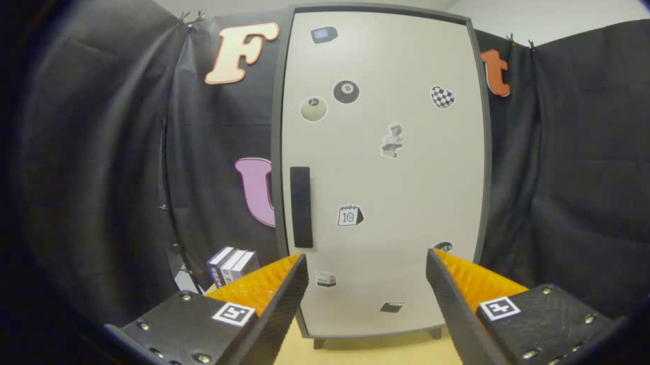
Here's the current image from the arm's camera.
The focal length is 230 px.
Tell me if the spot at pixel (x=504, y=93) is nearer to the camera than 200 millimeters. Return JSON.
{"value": false}
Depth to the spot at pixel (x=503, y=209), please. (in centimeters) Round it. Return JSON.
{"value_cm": 48}
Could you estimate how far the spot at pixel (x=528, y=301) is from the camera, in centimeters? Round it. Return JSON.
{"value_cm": 5}
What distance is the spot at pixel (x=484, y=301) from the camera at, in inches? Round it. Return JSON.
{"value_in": 3}
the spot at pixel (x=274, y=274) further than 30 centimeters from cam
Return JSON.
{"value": false}
